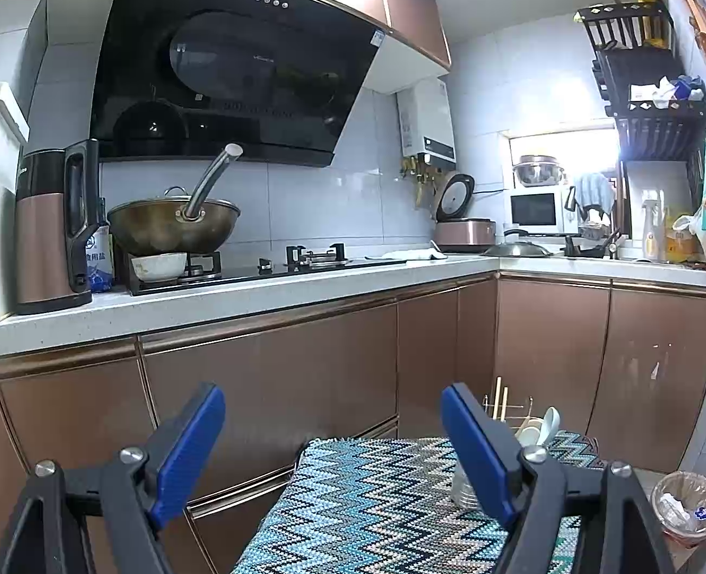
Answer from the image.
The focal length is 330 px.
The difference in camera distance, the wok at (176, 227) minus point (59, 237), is 239 millimeters.
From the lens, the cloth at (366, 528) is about 397 millimeters away.
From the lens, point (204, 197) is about 546 millimeters away.
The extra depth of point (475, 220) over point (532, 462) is 1471 millimeters.
